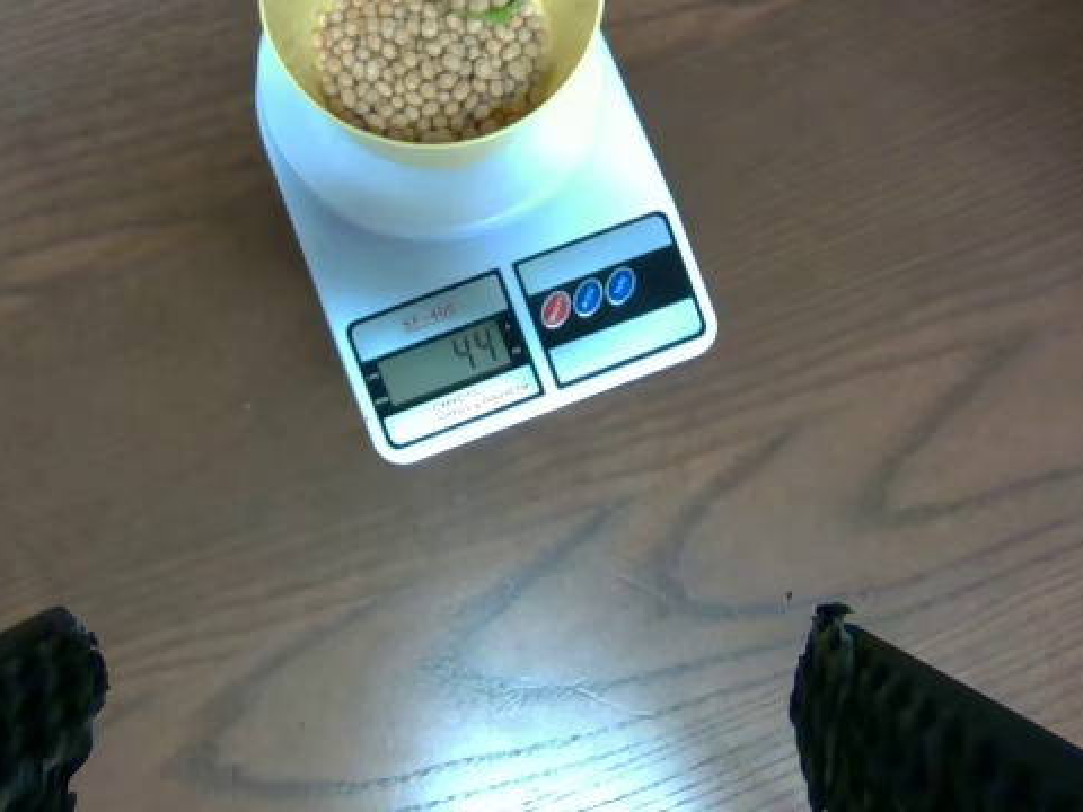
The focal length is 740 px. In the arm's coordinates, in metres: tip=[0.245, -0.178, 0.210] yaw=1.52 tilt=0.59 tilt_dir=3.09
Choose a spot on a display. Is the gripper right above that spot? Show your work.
Display: pixel (445, 362)
Where the gripper would land: (451, 557)
Error right in the picture: about -0.003 m
Error up in the picture: about 0.080 m
Picture right, in the arm's axes = (cos(yaw), sin(yaw)) = (cos(1.52), sin(1.52)) = (0.051, 0.999)
Picture up, in the arm's axes = (-sin(yaw), cos(yaw)) = (-0.999, 0.051)
Move = error right * picture right + error up * picture up = -0.003 * (0.051, 0.999) + 0.080 * (-0.999, 0.051) = (-0.080, 0.001) m
Goal = tip + move = (0.245, -0.178) + (-0.080, 0.001) = (0.165, -0.177) m
Distance to move = sqrt((-0.080)^2 + 0.001^2) = 0.080 m
Lined up (within 0.02 m)? 0.080 >= 0.02, so no
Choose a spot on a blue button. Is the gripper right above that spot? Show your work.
Blue button: pixel (621, 280)
Where the gripper would land: (451, 557)
Error right in the picture: about 0.069 m
Error up in the picture: about 0.115 m
Picture right, in the arm's axes = (cos(yaw), sin(yaw)) = (cos(1.52), sin(1.52)) = (0.051, 0.999)
Picture up, in the arm's axes = (-sin(yaw), cos(yaw)) = (-0.999, 0.051)
Move = error right * picture right + error up * picture up = 0.069 * (0.051, 0.999) + 0.115 * (-0.999, 0.051) = (-0.111, 0.075) m
Goal = tip + move = (0.245, -0.178) + (-0.111, 0.075) = (0.134, -0.103) m
Distance to move = sqrt((-0.111)^2 + 0.075^2) = 0.134 m
Lined up (within 0.02 m)? 0.134 >= 0.02, so no
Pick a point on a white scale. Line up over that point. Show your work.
White scale: pixel (506, 271)
Where the gripper would land: (451, 557)
Error right in the picture: about 0.022 m
Error up in the picture: about 0.117 m
Picture right, in the arm's axes = (cos(yaw), sin(yaw)) = (cos(1.52), sin(1.52)) = (0.051, 0.999)
Picture up, in the arm's axes = (-sin(yaw), cos(yaw)) = (-0.999, 0.051)
Move = error right * picture right + error up * picture up = 0.022 * (0.051, 0.999) + 0.117 * (-0.999, 0.051) = (-0.116, 0.028) m
Goal = tip + move = (0.245, -0.178) + (-0.116, 0.028) = (0.129, -0.150) m
Distance to move = sqrt((-0.116)^2 + 0.028^2) = 0.119 m
Lined up to begin with (within 0.02 m)? 0.119 >= 0.02, so no
